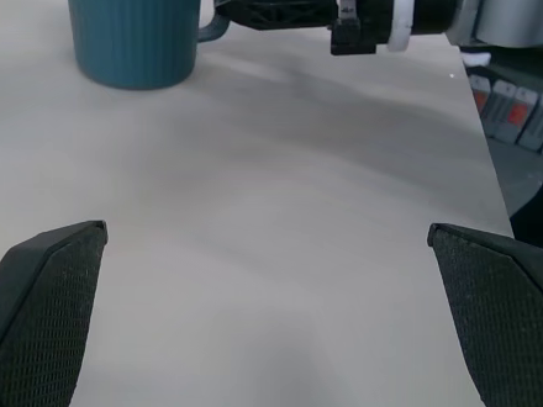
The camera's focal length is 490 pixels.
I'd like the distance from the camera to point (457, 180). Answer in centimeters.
26.5
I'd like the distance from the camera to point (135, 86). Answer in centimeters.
27.6
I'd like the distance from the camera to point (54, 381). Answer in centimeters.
7.3
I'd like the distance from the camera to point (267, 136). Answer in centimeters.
26.5
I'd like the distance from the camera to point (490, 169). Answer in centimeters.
27.9
